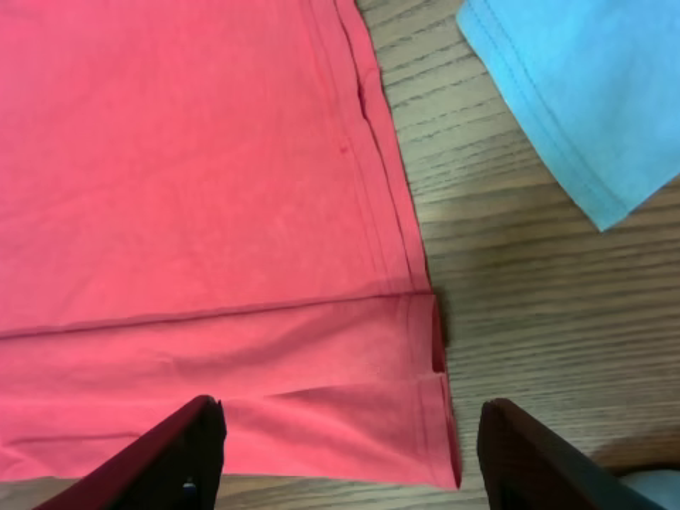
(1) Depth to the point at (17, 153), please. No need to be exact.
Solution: 307 millimeters
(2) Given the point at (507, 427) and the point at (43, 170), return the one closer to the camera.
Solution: the point at (507, 427)
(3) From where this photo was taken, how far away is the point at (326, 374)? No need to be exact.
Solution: 278 millimeters
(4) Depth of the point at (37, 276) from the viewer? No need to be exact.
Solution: 325 millimeters
